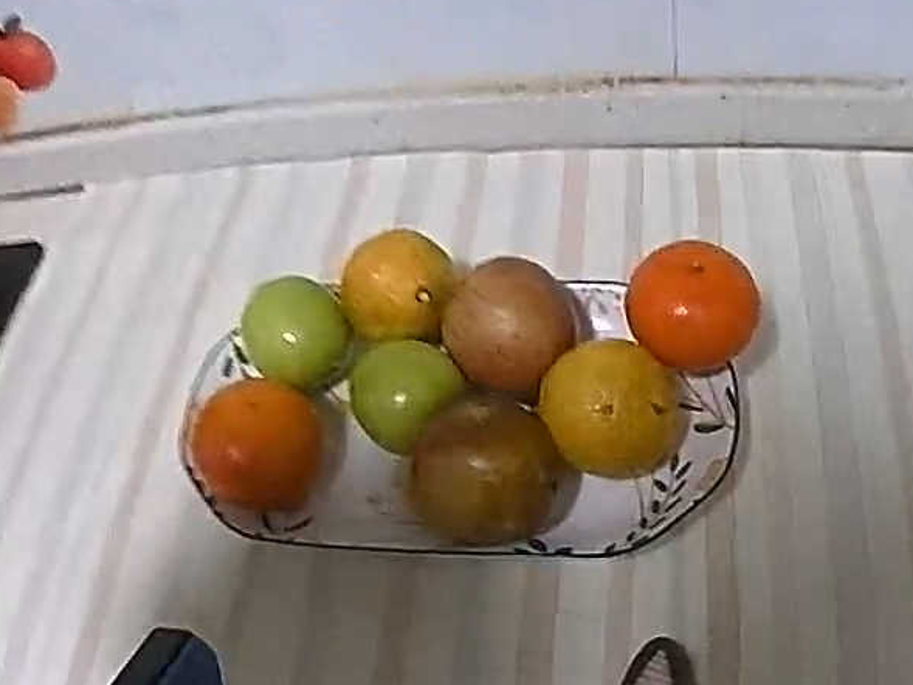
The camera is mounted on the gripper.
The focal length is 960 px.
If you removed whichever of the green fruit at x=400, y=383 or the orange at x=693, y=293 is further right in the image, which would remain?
The green fruit
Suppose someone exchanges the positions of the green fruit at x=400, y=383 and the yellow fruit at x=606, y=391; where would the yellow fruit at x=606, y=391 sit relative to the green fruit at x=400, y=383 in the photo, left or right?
Left
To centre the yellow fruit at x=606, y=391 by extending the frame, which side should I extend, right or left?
Right
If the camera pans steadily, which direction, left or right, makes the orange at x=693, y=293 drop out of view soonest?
Left
